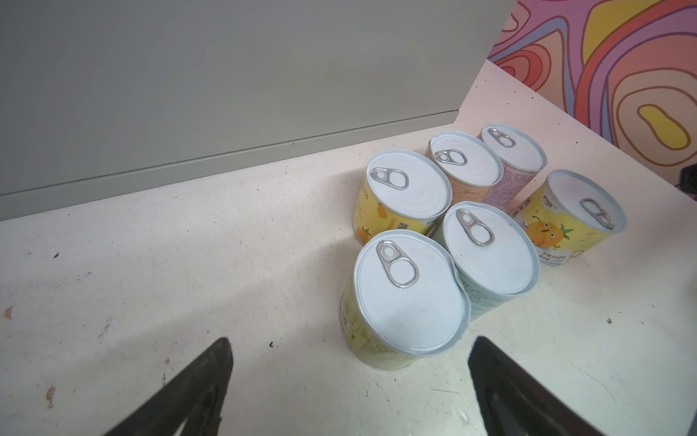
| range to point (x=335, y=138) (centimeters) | 30 |
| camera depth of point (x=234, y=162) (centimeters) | 25 |
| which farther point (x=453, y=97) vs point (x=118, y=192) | point (x=453, y=97) |
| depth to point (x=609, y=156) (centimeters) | 43 |
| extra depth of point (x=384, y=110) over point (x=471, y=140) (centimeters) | 4 |
